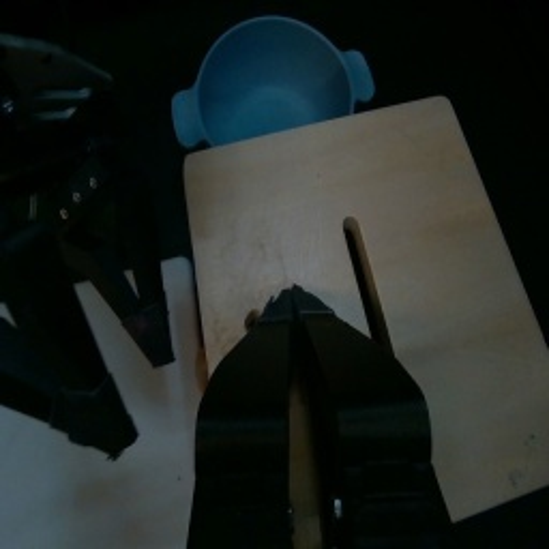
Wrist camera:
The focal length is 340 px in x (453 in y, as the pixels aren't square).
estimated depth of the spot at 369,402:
74 millimetres
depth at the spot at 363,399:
75 millimetres
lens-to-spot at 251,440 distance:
71 millimetres
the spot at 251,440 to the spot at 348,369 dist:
29 millimetres
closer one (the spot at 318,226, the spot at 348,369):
the spot at 348,369
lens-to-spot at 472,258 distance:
156 millimetres
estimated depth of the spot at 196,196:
158 millimetres
